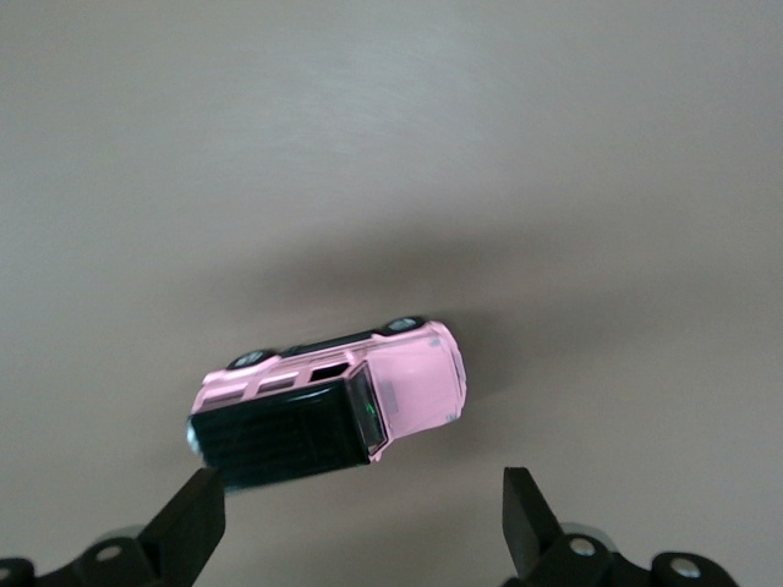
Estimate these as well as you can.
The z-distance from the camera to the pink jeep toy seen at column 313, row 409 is 19.1 cm.
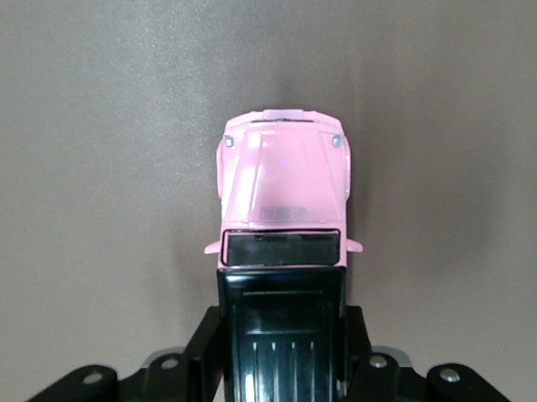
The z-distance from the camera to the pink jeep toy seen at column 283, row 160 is 14.8 cm.
